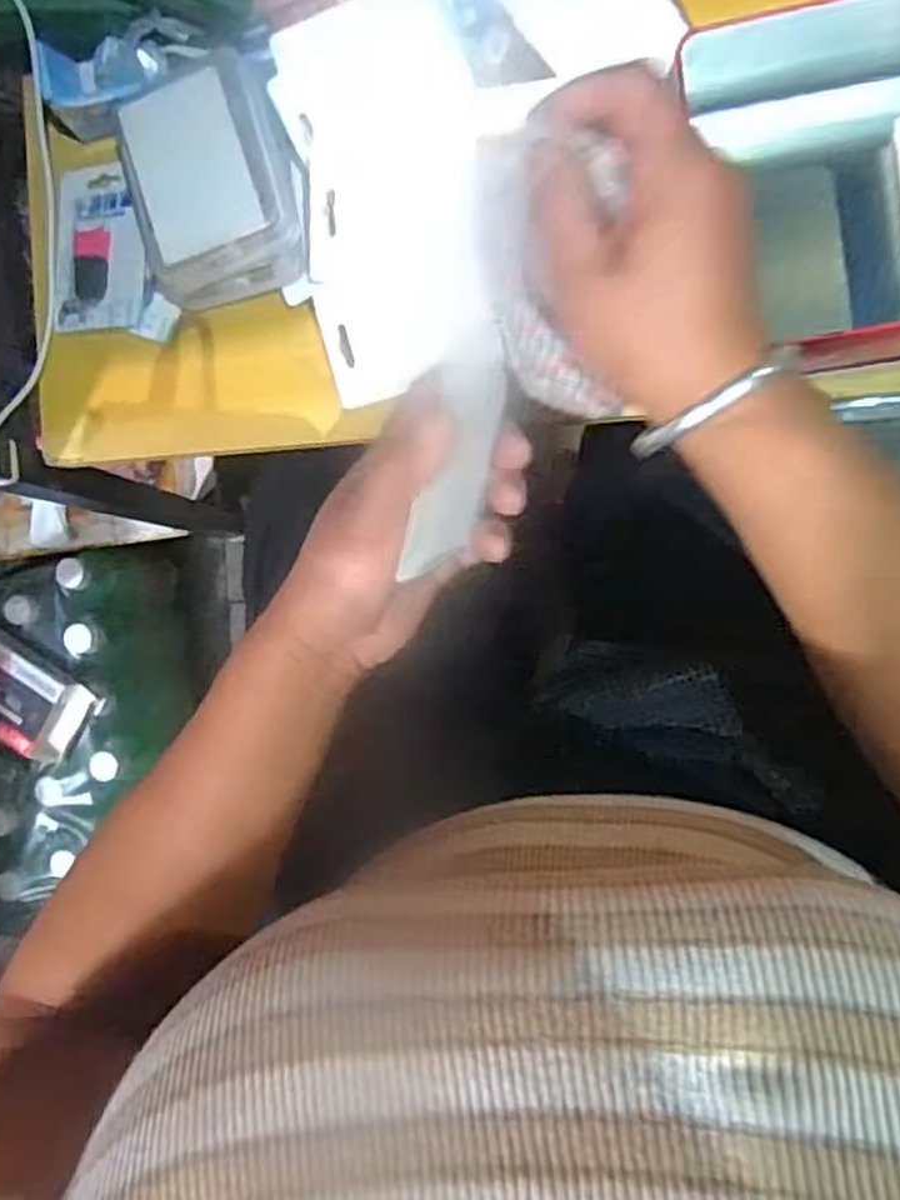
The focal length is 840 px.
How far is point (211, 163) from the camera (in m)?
0.453
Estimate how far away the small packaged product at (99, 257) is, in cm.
51.2
